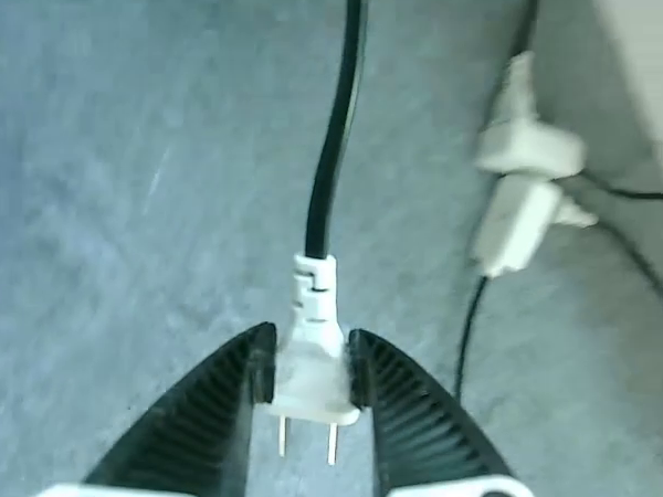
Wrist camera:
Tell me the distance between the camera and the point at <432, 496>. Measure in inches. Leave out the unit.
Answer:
3.1
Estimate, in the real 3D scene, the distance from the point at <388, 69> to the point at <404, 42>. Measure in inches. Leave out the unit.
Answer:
0.6
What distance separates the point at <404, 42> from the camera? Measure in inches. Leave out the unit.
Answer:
10.0
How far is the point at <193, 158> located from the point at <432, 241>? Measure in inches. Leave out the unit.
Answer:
5.3
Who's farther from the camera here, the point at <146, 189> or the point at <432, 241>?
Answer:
point at <432, 241>
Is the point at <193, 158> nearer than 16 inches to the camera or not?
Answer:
yes
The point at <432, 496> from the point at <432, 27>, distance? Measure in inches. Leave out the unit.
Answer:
9.4
